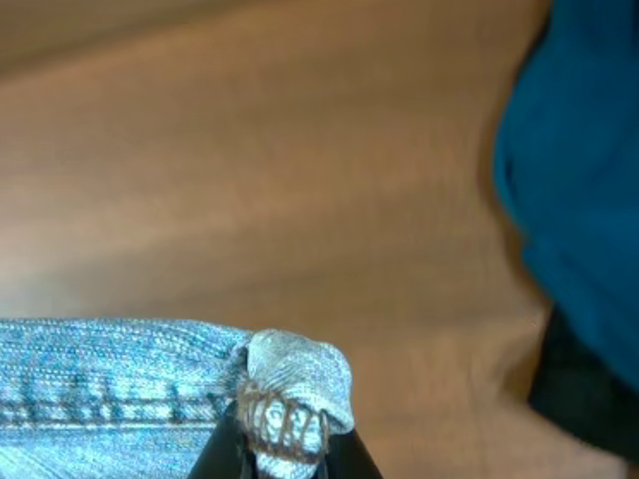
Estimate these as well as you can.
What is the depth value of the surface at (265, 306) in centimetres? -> 39.2 cm
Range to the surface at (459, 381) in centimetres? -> 36.7 cm
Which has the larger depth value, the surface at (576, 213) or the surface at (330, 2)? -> The surface at (330, 2)
